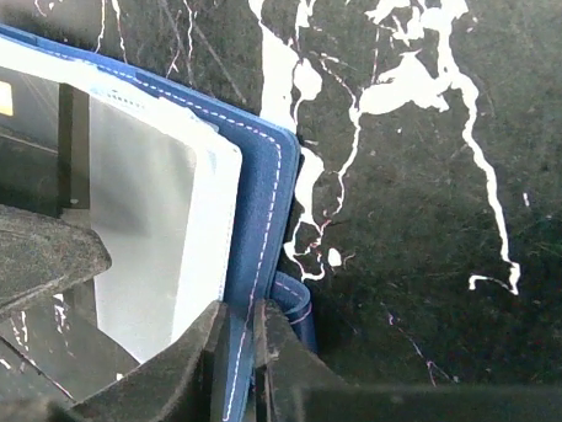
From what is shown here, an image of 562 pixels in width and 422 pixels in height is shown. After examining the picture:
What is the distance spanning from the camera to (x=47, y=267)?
136mm

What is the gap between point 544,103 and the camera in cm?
9.7

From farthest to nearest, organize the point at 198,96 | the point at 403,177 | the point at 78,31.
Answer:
the point at 78,31
the point at 198,96
the point at 403,177

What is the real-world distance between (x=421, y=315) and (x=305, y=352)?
3.7 cm

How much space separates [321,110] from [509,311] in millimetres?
60

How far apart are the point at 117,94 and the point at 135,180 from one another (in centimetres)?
2.4

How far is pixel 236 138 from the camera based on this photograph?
13.7 cm

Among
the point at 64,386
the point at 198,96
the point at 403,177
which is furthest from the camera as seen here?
the point at 64,386

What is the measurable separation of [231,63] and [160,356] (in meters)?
0.075

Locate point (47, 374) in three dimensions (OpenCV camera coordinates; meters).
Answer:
(-0.124, 0.086, 0.272)

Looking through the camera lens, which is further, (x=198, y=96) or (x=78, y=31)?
(x=78, y=31)

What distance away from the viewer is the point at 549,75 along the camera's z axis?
3.74 inches

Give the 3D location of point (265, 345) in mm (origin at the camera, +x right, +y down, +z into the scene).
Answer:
(-3, 27, 106)

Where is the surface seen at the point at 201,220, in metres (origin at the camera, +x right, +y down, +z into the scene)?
(-0.022, 0.003, 0.143)

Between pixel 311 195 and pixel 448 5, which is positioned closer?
pixel 448 5

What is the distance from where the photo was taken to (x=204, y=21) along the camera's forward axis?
0.450 ft

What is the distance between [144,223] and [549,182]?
0.106 meters

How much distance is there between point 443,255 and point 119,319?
11.4 cm

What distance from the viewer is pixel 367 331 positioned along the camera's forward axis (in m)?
0.135

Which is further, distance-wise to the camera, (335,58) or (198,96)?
(198,96)

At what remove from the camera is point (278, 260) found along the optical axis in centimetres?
14.5

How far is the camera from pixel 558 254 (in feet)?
0.334

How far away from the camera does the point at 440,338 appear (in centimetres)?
12.3
